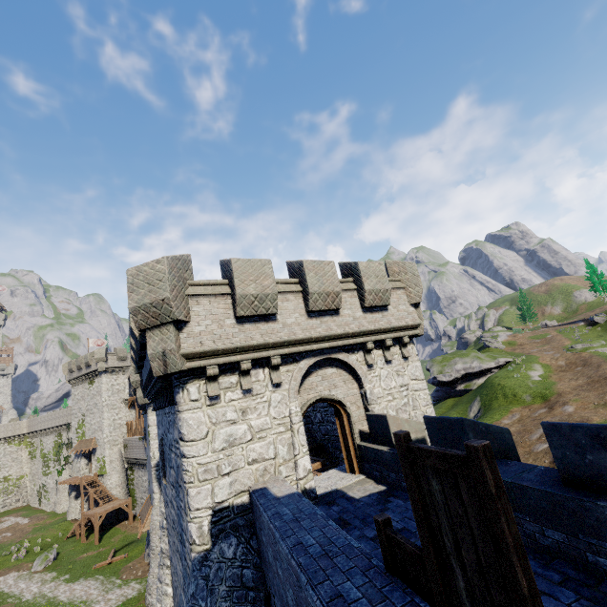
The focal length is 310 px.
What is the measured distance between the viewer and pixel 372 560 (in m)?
4.07

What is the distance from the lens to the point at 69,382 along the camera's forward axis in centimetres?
4865

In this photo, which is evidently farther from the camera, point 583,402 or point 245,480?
point 583,402

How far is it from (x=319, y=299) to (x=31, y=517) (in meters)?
69.0

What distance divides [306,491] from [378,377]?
4.84 meters

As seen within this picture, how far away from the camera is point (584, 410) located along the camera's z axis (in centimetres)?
3055

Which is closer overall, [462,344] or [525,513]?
[525,513]

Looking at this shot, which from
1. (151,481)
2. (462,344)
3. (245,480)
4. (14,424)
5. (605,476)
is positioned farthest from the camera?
(462,344)

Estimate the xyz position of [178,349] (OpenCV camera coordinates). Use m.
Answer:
(-3.38, 1.27, 8.27)

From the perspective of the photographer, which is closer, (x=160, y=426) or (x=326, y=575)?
(x=326, y=575)

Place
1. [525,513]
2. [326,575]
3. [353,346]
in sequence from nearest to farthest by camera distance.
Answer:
1. [326,575]
2. [525,513]
3. [353,346]

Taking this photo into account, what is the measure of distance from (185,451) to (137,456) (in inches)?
1551

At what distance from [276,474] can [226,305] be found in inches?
206

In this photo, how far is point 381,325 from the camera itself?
12.1 m

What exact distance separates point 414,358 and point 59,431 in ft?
222

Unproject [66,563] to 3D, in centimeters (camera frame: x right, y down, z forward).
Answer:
(-2448, 2689, 3138)

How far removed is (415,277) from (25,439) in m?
82.4

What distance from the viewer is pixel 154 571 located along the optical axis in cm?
2203

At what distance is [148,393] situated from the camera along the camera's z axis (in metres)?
14.7

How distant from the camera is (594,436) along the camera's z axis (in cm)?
444

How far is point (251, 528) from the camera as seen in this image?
823 cm

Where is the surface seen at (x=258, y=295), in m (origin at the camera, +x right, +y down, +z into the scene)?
(-1.40, -0.23, 9.45)

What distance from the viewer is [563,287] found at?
75903 millimetres
